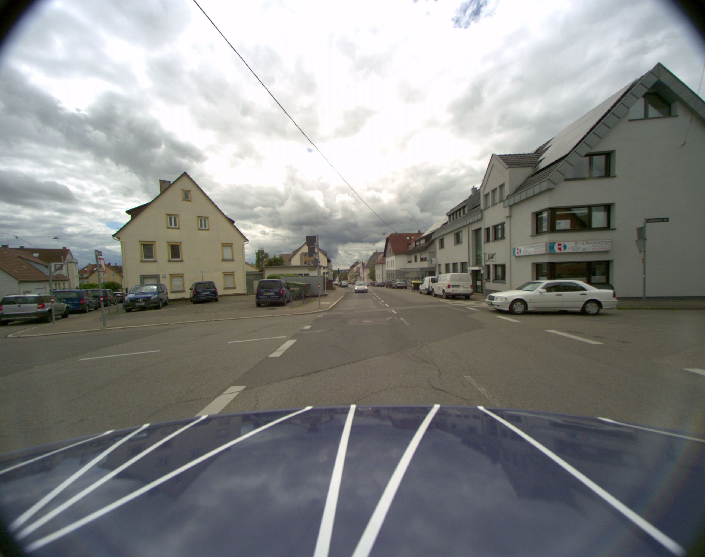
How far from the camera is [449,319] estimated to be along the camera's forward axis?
370 inches

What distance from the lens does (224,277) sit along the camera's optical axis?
26288 millimetres

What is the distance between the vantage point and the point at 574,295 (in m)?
9.70

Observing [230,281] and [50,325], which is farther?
[230,281]

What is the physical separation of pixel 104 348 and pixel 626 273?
74.6ft

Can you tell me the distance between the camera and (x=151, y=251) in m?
26.1

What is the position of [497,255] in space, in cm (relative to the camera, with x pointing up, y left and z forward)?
(195, -1090, 1884)

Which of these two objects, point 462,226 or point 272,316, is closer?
point 272,316

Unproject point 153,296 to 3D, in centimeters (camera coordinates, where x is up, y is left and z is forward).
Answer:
(-105, 1394, 1720)

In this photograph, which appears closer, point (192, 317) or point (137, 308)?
point (192, 317)

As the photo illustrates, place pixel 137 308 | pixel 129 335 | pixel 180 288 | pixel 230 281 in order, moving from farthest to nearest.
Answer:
1. pixel 230 281
2. pixel 180 288
3. pixel 137 308
4. pixel 129 335

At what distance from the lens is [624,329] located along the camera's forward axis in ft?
22.8

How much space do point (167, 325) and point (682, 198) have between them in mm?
25653

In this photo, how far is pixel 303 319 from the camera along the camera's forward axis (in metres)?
11.5

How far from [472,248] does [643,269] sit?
36.5 feet

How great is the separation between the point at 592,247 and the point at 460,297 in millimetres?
8038

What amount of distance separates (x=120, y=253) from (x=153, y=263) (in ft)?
7.65

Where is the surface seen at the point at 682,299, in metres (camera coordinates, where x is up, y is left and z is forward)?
(-0.97, -17.02, 12.84)

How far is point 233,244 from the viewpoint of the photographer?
87.6ft

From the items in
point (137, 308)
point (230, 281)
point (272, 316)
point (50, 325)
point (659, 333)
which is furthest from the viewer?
point (230, 281)

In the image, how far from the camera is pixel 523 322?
8.48 meters

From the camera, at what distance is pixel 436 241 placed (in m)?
33.7

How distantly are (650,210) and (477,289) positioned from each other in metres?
11.8
